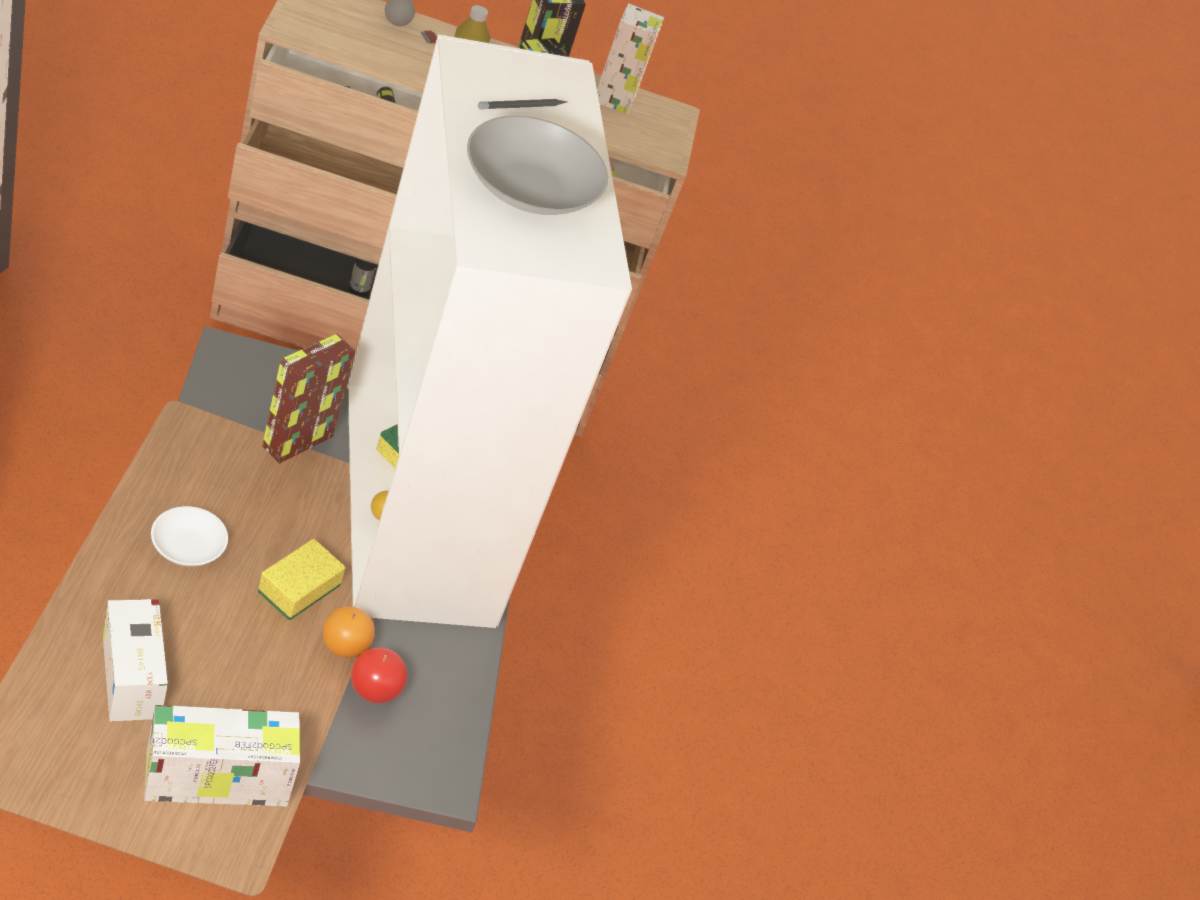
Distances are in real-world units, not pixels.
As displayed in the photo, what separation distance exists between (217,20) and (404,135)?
1.399 metres

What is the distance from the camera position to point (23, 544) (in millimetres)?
3228

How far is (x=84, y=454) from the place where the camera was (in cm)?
340.6

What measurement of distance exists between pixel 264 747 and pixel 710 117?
10.039 feet

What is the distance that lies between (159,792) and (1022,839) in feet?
6.317

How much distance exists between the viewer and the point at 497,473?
2138 millimetres

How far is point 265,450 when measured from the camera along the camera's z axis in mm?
2462

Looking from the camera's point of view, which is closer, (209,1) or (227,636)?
(227,636)

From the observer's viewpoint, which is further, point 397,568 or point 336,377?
point 336,377

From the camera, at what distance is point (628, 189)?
128.95 inches

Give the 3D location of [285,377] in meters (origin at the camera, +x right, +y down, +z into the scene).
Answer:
(-0.413, -0.095, 2.355)

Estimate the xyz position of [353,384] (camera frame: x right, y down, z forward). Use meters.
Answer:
(-0.355, -0.094, 2.581)

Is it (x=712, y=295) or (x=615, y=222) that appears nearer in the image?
(x=615, y=222)

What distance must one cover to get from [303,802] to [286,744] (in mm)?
1034

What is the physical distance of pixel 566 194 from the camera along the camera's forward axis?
201.5 cm

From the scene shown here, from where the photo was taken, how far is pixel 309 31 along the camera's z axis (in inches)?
129.35

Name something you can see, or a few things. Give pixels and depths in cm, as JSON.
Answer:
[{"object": "sponge", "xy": [301, 579], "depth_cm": 227.9}]

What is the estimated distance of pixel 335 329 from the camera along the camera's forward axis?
11.649 feet
